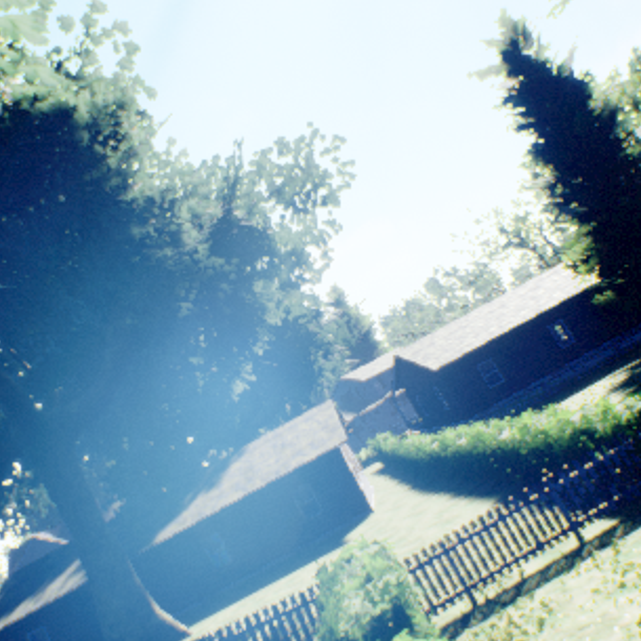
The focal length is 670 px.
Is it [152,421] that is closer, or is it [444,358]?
[152,421]

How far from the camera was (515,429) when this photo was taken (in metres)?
20.5

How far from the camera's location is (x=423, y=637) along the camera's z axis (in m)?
8.61

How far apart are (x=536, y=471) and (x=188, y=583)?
19.1 metres

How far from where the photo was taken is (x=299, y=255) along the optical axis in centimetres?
2899

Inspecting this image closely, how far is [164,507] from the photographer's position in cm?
3508

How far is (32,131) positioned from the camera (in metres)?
20.0

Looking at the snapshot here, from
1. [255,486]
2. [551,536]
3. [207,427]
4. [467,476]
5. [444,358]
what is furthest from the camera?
[444,358]

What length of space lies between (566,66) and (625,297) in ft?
44.3

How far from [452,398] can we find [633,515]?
26634 millimetres

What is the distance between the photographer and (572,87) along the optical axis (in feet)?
128

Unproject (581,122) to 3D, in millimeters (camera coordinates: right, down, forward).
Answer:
(14114, -10820, 38346)

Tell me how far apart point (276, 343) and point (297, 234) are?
79.8ft

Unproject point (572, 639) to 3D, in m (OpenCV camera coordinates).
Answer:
(3.61, 4.65, 10.09)

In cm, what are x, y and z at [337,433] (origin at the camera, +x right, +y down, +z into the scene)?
(67, 549, 3251)

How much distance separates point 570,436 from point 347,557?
6.95 m

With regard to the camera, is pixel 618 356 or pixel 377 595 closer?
pixel 377 595

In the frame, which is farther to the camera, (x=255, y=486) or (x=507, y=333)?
(x=507, y=333)

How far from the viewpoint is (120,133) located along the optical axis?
19873 millimetres

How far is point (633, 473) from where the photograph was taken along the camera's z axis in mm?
14393

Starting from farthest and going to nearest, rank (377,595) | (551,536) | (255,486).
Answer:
(255,486)
(551,536)
(377,595)

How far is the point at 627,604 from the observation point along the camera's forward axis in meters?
10.3

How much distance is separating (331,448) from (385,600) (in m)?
22.7
